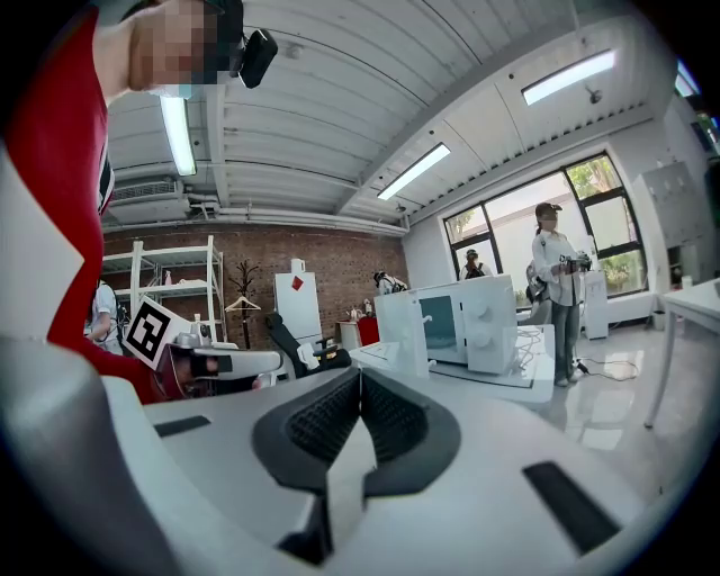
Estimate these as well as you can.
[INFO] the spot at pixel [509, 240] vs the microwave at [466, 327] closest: The microwave at [466, 327]
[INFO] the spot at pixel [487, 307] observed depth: 0.34 m
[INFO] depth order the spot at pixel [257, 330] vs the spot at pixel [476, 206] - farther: The spot at pixel [476, 206]
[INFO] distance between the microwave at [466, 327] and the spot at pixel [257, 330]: 2.52 m
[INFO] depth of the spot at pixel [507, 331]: 0.34 m
